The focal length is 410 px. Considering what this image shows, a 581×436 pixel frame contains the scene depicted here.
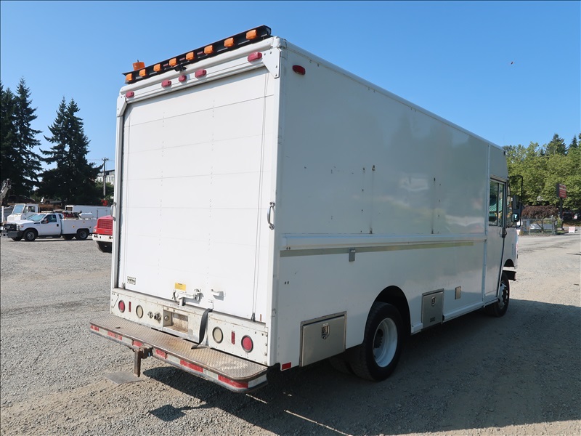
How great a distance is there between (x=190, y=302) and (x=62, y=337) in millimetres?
3124

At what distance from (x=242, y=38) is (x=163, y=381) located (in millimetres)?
3655

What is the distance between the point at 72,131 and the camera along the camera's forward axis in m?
56.7

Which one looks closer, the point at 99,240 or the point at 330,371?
the point at 330,371

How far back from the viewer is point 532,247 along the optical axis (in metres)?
25.2

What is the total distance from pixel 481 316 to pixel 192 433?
6541 mm

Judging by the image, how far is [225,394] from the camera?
13.8 feet

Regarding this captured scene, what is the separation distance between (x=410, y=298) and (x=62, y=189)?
188 ft

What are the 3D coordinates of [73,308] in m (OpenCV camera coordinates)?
(-4.07, 1.70, 7.68)

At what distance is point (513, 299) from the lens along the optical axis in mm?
10086

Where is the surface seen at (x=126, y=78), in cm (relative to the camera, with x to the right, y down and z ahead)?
(-194, -166, 484)

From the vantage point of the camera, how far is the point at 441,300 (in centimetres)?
561

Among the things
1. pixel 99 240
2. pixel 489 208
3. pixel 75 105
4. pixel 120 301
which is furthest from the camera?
pixel 75 105

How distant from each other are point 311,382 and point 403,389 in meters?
0.99

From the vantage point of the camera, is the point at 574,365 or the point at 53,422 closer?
the point at 53,422

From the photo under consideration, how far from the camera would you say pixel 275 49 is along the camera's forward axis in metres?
3.31

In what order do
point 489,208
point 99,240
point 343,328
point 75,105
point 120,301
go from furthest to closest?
point 75,105 → point 99,240 → point 489,208 → point 120,301 → point 343,328

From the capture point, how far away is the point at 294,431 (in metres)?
3.53

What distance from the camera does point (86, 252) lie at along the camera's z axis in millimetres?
18125

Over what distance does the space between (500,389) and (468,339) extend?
1949mm

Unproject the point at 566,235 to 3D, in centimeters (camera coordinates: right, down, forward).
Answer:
(2360, 146, 3491)

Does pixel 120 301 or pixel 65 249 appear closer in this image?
pixel 120 301

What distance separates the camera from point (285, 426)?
3.61 metres
